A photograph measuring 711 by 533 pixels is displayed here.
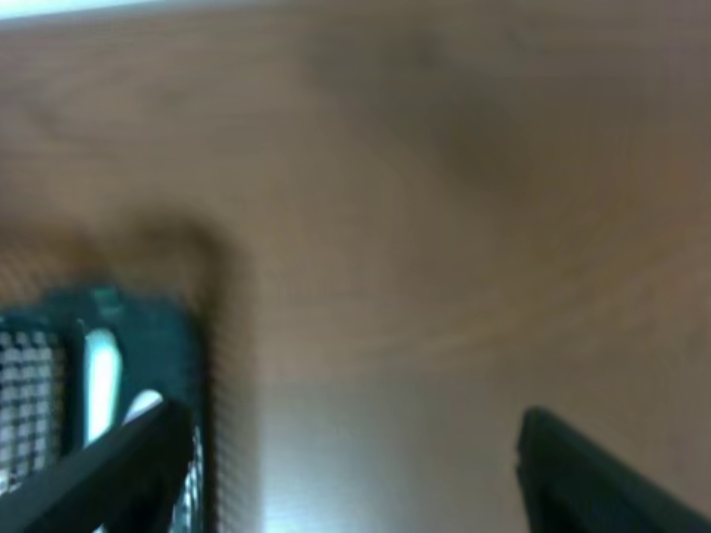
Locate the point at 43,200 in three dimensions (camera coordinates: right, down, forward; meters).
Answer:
(-0.262, -0.056, 0.399)

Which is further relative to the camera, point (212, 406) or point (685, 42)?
point (685, 42)

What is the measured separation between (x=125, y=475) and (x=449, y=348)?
1.048 ft

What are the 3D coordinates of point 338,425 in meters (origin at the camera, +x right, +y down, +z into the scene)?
(-0.013, 0.120, 0.363)

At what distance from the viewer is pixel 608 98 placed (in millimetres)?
400

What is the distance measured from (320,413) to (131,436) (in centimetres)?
30.3

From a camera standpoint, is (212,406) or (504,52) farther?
(504,52)

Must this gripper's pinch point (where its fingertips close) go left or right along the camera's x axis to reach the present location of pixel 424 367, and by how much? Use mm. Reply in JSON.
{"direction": "right", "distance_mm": 54}

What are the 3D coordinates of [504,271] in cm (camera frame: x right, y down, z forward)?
(11.7, 0.4, 37.8)

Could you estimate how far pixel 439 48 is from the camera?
1.352 ft

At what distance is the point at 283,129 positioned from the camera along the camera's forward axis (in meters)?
0.404

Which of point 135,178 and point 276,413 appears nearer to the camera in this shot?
point 276,413

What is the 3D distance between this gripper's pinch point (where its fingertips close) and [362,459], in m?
0.285

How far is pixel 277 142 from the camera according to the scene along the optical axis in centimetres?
40.2

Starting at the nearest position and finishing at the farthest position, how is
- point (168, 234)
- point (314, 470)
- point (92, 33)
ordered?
point (314, 470)
point (168, 234)
point (92, 33)

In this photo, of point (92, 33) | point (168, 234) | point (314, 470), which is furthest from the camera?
point (92, 33)

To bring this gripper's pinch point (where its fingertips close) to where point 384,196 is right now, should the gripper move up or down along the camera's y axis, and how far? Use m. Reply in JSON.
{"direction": "up", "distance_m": 0.092}

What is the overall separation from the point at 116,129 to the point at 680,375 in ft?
1.622

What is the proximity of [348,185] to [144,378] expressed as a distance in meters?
0.220

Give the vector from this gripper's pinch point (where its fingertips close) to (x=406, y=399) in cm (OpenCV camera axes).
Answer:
(4.0, 6.6, 27.0)

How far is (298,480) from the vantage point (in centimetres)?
35.7

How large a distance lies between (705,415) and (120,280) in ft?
1.514

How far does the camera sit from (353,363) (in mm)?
370

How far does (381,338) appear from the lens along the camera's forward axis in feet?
1.223

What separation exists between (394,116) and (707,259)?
272 mm

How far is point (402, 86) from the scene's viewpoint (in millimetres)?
407

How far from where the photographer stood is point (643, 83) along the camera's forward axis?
402mm
